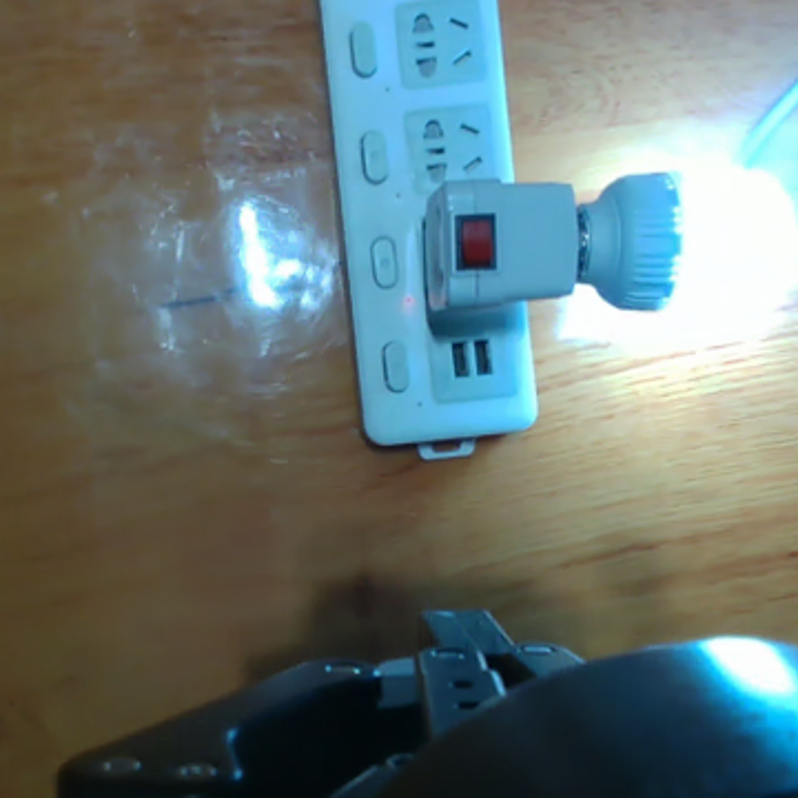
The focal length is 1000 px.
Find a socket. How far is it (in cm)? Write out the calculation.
Position in the image: (426, 58)
Opposite edges: (397, 48), (481, 38)
Size in pixels = sqrt((481 - 397)^2 + (48 - 38)^2) = 85 px
Actual size: about 3.3 cm
Depth = focal length * actual size / size in pixels = 1000 * 3.3 / 85 = 38.8 cm
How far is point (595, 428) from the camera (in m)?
0.432
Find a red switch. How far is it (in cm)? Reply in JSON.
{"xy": [475, 224], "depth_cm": 33.6}
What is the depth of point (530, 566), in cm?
43.2
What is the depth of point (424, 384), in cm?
40.1
